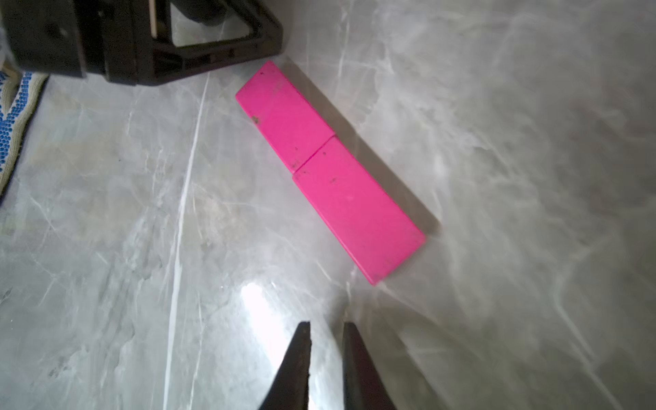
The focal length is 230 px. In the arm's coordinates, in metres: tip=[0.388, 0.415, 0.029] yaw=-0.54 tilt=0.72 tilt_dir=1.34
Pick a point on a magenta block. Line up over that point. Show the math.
Magenta block: pixel (377, 232)
Where the gripper would land: (335, 326)
Error right in the image ~ 0.022 m
Error up in the image ~ 0.039 m
Image right, in the arm's axes = (cos(yaw), sin(yaw)) = (cos(-0.54), sin(-0.54)) = (0.858, -0.514)
Image up, in the arm's axes = (-sin(yaw), cos(yaw)) = (0.514, 0.858)
Move = error right * image right + error up * image up = 0.022 * (0.858, -0.514) + 0.039 * (0.514, 0.858) = (0.039, 0.022) m
Target = tip + move = (0.388, 0.415) + (0.039, 0.022) = (0.427, 0.437) m
Length of the move = sqrt(0.039**2 + 0.022**2) = 0.045 m
Lined up already (within 0.02 m)? 0.045 >= 0.02, so no
